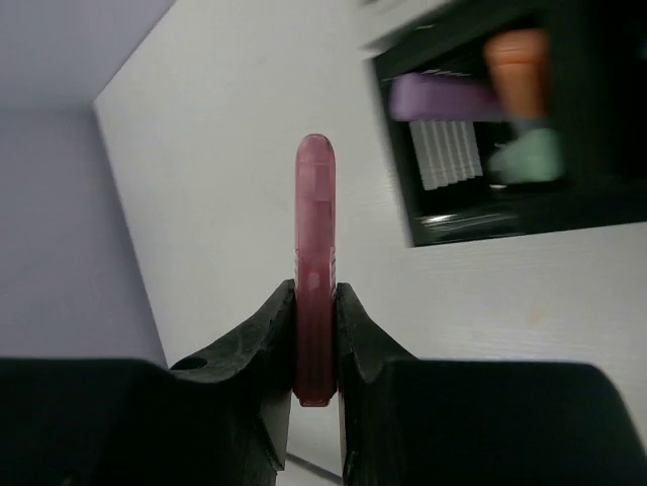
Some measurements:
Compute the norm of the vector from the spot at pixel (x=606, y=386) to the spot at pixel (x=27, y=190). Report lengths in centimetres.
102.0
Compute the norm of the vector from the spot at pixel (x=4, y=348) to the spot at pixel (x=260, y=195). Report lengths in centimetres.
64.6
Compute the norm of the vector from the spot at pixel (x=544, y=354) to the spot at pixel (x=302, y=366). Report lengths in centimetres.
28.5
